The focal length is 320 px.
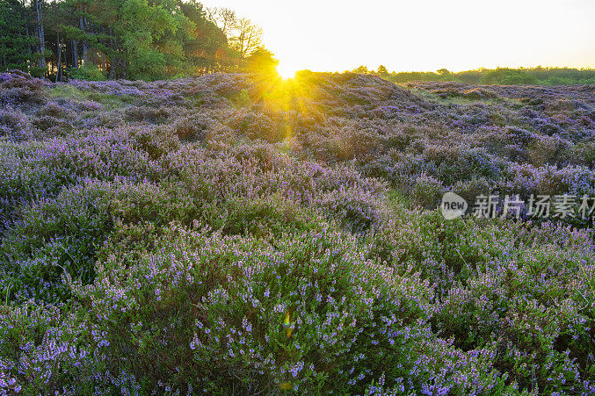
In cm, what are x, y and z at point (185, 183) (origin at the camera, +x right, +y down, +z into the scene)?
(-153, -20, 425)

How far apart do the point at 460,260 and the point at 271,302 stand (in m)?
2.45

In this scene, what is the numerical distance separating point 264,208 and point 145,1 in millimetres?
44829

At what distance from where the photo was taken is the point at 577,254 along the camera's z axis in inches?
133

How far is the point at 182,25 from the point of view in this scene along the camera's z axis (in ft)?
142

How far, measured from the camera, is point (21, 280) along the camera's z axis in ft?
8.33

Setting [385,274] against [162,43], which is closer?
[385,274]

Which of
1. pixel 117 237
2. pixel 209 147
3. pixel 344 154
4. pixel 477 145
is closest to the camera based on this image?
pixel 117 237

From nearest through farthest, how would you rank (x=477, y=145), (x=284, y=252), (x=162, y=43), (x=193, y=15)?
(x=284, y=252) → (x=477, y=145) → (x=162, y=43) → (x=193, y=15)

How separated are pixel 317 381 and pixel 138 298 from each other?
1174mm

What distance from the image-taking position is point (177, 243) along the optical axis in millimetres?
2570

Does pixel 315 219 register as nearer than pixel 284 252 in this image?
No

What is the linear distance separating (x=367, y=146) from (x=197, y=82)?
47.2 feet

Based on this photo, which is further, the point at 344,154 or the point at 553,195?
the point at 344,154

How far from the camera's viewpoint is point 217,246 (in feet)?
7.66

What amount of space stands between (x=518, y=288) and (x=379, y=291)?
1543mm

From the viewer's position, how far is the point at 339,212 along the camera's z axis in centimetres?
410

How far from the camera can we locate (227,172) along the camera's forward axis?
15.6ft

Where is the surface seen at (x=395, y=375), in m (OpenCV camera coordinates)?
(0.55, 1.02, 1.82)

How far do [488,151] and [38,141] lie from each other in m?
10.8

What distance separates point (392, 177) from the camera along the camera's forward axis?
6798mm

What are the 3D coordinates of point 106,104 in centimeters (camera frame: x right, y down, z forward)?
(-822, -403, 1343)

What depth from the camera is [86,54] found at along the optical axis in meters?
38.3
